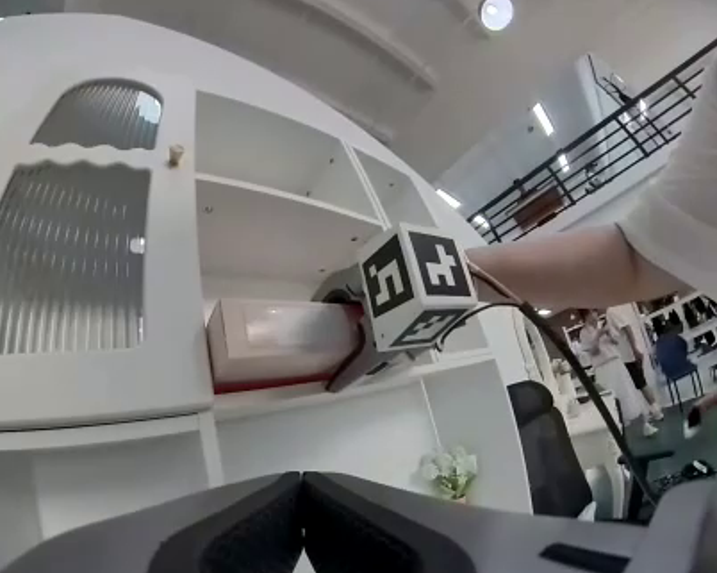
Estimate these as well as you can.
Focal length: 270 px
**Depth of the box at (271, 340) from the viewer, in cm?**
22.5 cm

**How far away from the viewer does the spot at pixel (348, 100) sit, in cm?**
441.9 cm

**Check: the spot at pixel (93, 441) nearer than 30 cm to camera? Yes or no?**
yes

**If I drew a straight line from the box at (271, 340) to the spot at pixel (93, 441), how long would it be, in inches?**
7.0 in

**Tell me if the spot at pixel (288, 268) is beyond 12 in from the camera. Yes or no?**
yes

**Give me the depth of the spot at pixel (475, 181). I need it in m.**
5.386 m

